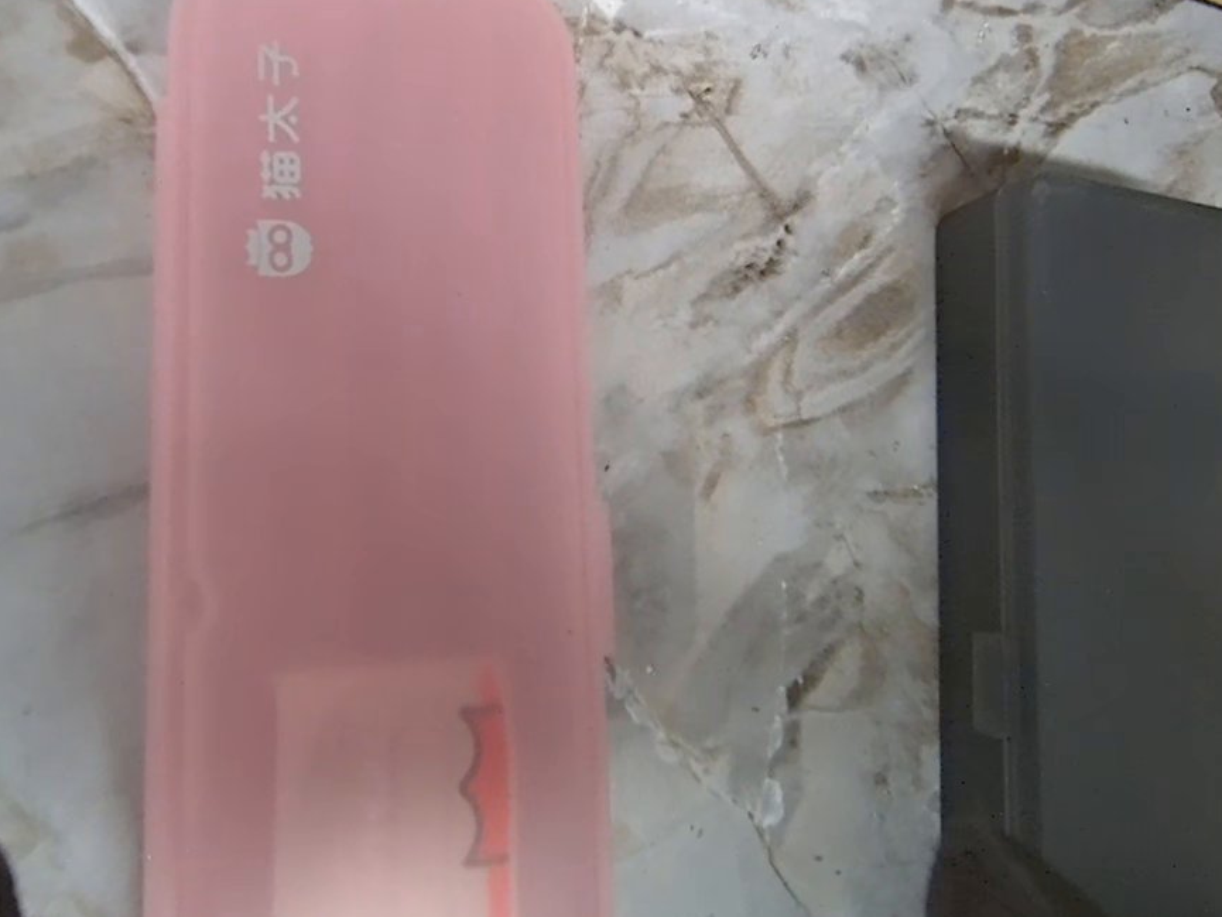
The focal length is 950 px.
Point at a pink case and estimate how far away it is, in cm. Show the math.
Location: (383, 587)
Endpoints: (154, 544), (605, 544)
Span in pixels = 605 - 154 = 451 px
True span: about 7.5 cm
Distance from the camera = focal length * true span / span in pixels = 950 * 7.5 / 451 = 15.8 cm
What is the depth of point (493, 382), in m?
0.163
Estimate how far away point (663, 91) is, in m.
0.202
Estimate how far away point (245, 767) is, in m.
0.145
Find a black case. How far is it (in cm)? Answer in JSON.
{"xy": [1118, 575], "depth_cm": 18.7}
